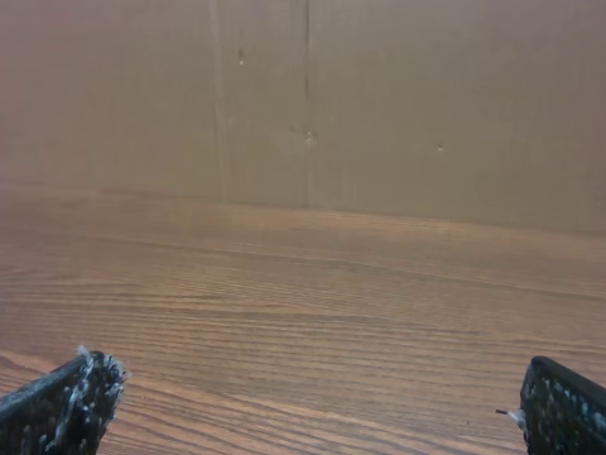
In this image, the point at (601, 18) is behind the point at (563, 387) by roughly 38.5 cm.
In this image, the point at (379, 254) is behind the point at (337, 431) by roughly 22.9 cm.
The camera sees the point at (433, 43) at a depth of 52.4 cm.
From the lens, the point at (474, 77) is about 52.6 cm away.
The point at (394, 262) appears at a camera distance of 50.2 cm.
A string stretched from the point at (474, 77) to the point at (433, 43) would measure 7.0 cm.
